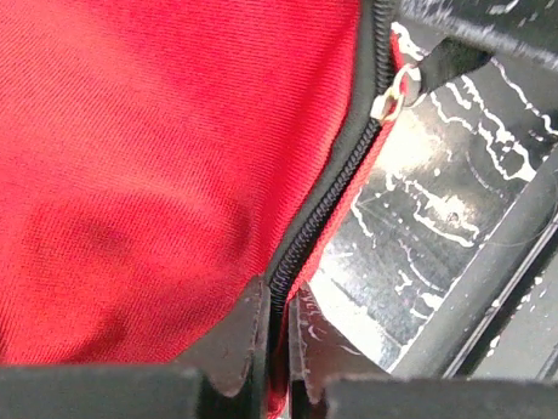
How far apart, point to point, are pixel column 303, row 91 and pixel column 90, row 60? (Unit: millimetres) 65 mm
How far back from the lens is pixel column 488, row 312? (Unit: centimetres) 30.0 cm
